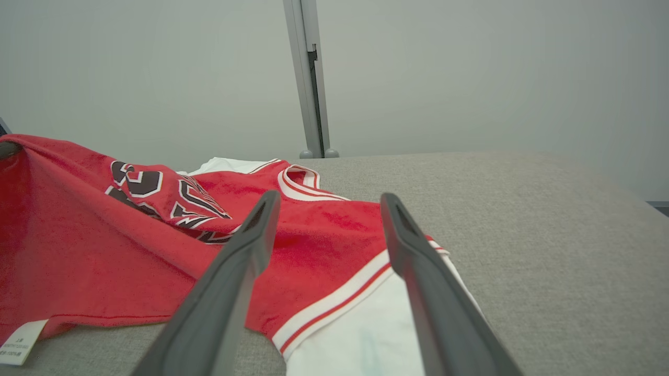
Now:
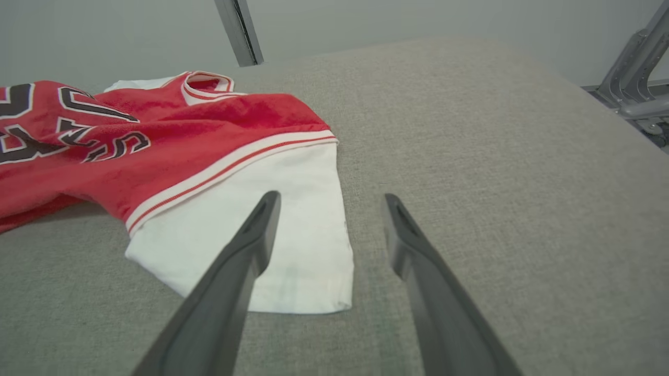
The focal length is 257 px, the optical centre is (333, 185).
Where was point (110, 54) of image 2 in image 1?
[202, 127]
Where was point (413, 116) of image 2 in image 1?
[506, 240]
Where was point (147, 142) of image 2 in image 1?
hidden
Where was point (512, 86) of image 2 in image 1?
[606, 218]
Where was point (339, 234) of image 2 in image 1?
out of view
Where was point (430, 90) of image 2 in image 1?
[518, 212]
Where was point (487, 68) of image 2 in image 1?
[573, 193]
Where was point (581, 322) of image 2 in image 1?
out of view
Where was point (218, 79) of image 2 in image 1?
[305, 172]
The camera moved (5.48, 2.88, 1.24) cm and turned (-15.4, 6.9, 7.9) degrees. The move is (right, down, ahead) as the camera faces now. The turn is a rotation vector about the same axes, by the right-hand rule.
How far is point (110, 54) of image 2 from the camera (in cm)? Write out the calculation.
In image 1: (202, 127)
Lens distortion: too large to triangulate
Depth ≈ 57.4 cm
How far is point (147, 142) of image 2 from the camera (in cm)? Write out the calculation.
In image 1: hidden, so can't triangulate
Depth ≈ 21.0 cm
